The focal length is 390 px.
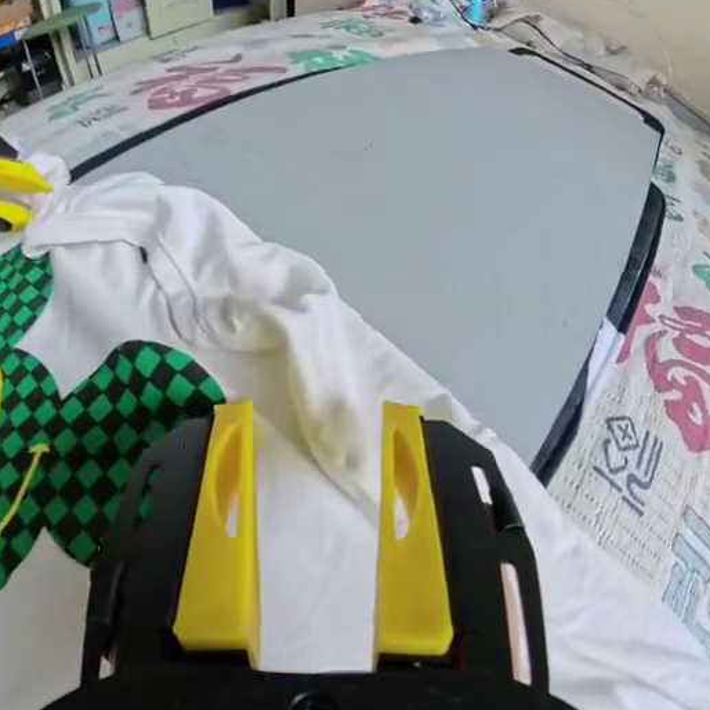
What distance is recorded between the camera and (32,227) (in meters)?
0.36

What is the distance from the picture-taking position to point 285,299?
326 mm

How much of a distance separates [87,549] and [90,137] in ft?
2.15

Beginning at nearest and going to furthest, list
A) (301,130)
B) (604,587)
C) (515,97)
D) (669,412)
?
(604,587), (669,412), (301,130), (515,97)

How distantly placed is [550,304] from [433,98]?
20.78 inches

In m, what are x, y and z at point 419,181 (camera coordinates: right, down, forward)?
(0.084, -0.225, 0.485)

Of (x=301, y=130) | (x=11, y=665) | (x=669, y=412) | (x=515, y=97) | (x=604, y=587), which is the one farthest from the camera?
(x=515, y=97)

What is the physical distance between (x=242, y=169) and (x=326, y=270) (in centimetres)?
20.1

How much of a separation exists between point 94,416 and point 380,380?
0.22 metres

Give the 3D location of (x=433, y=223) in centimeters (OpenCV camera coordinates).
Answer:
(8.9, -15.1, 43.4)

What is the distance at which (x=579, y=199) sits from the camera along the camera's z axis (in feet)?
1.79

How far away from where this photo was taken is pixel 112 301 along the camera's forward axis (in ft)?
1.05

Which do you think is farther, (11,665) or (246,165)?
(246,165)

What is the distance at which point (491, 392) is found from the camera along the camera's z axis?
0.32 metres

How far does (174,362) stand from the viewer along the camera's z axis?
0.904 feet

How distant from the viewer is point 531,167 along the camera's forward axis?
1.877ft

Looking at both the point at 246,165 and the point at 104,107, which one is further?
the point at 104,107

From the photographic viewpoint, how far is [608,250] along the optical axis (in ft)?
1.58

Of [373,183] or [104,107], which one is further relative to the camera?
[104,107]

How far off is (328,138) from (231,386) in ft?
1.35

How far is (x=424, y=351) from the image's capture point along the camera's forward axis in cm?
33.1

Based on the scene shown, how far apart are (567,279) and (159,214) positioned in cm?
46.5

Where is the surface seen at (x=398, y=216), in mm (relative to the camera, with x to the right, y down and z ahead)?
(50, -157, 431)
